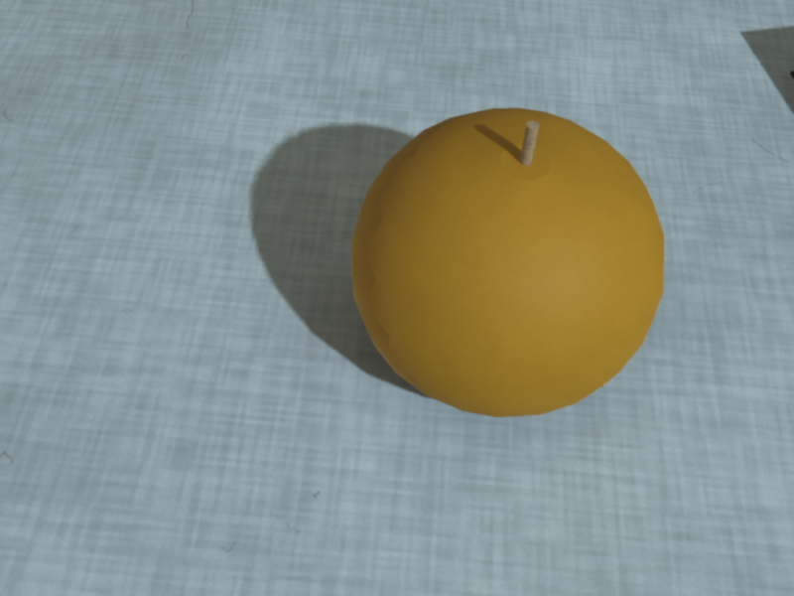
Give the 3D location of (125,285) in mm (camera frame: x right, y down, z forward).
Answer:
(-74, -3, 254)

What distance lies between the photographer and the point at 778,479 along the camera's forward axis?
22.6 cm

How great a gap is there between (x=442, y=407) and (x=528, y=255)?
63 millimetres

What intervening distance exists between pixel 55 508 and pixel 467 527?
3.76 inches

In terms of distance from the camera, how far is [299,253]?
0.861 ft

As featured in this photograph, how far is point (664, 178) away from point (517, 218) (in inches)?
4.58

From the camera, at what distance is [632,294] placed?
194 mm

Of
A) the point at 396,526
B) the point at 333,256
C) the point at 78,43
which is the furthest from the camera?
the point at 78,43

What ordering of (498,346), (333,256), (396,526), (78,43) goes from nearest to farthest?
(498,346) → (396,526) → (333,256) → (78,43)

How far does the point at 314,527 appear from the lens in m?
0.215

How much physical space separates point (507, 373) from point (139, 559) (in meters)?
0.093

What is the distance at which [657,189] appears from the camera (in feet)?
0.926

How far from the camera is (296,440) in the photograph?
0.747ft

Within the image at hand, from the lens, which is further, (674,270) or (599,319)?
(674,270)

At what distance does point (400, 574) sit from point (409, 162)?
3.61 inches

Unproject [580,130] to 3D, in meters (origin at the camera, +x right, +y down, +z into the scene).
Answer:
(0.041, -0.037, 0.206)

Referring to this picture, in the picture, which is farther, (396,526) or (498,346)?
(396,526)

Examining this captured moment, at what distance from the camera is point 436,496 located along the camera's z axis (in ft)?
0.723

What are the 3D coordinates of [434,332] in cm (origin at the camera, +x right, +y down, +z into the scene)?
(0.8, 0.7, 19.2)

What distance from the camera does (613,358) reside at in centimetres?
19.9

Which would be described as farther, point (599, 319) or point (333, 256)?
point (333, 256)

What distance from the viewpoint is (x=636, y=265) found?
0.193m

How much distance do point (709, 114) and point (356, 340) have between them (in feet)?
0.474
